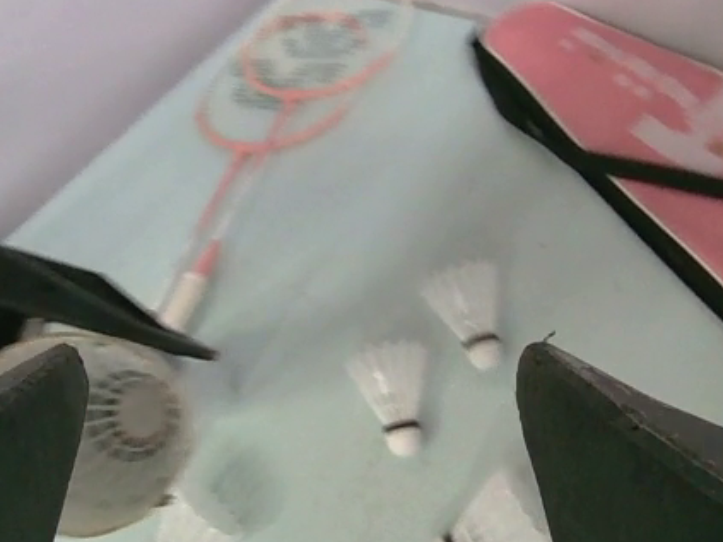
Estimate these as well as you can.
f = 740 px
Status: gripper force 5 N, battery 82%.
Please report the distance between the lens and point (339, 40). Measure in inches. 34.3 in
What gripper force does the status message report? The gripper force is 5 N.
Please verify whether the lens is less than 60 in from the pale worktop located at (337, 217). yes
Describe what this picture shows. Badminton rackets, white shuttlecocks and a red and black bag lie on a pale surface, with dark gripper parts in the foreground.
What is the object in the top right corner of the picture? A red and black bag
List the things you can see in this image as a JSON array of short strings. ["badminton rackets", "shuttlecocks", "red and black bag", "pale tabletop", "dark gripper parts", "round whitish object with slots"]
